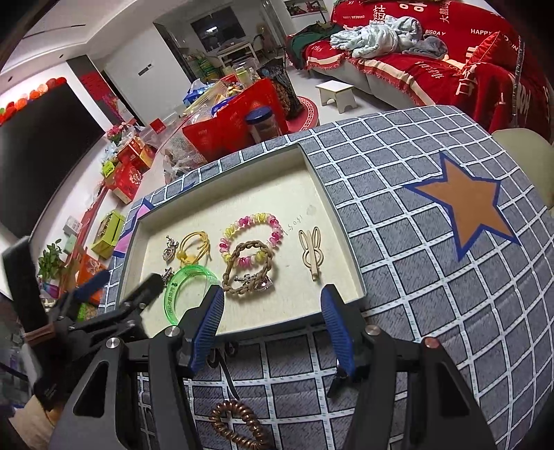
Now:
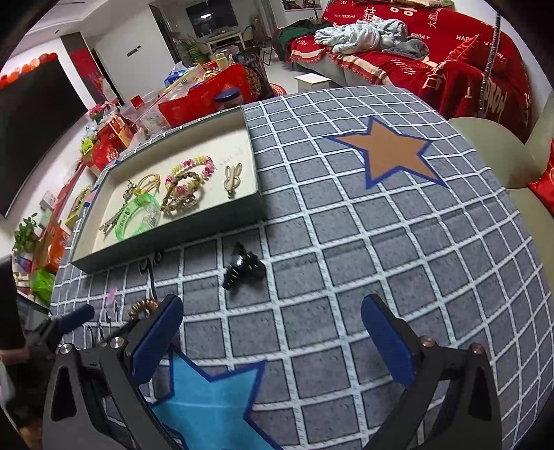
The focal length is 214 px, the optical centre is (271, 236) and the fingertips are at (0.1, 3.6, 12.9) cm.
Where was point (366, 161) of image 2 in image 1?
[453, 221]
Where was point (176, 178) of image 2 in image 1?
[237, 248]
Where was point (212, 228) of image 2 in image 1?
[301, 324]
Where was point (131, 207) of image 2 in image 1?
[178, 278]
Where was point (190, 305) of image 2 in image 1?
[285, 408]
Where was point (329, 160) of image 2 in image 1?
[417, 222]
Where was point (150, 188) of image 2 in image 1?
[199, 255]
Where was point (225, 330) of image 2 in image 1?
[327, 430]
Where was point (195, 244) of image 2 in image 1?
[279, 339]
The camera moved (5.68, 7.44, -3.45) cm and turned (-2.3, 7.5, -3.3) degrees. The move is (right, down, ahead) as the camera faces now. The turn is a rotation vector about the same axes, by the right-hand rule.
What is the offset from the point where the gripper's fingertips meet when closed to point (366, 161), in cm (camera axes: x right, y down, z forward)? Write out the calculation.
In image 1: (453, 221)
Lens distortion: too large to triangulate
Depth ≈ 21.7 cm
Right of the camera ≈ 11.0 cm
Down from the camera ≈ -8.7 cm
Offset = (right, down, depth) - fingertips = (11.0, -8.7, 21.7) - (0.1, 3.6, 12.9) = (10.9, -12.3, 8.8) cm
Would the fingertips close on that exact spot? no
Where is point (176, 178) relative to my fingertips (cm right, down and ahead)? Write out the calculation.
In image 1: (237, 248)
Lens distortion: too large to triangulate
Depth ≈ 24.2 cm
Right of the camera ≈ -11.9 cm
Down from the camera ≈ -7.3 cm
Offset = (right, down, depth) - fingertips = (-11.9, -7.3, 24.2) - (0.1, 3.6, 12.9) = (-12.0, -10.9, 11.3) cm
Would the fingertips close on that exact spot? no
